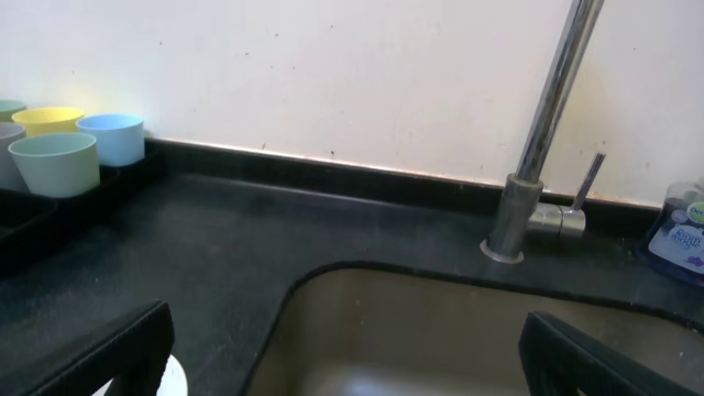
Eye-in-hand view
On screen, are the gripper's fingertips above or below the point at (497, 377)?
above
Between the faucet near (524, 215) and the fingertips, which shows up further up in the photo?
the faucet near (524, 215)
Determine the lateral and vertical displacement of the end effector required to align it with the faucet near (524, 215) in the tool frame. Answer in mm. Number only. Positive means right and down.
(177, 117)
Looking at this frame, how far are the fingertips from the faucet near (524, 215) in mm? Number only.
332
